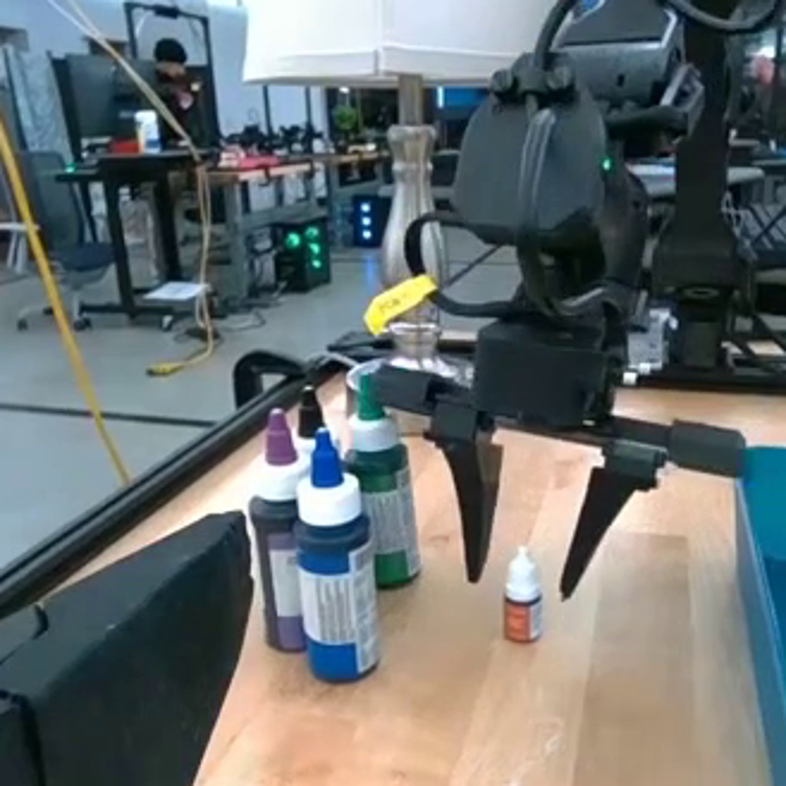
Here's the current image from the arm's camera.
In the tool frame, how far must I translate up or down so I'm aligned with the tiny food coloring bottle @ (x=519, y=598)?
down by 0.169 m
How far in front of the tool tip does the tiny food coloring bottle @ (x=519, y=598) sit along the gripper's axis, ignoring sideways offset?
0.224 m
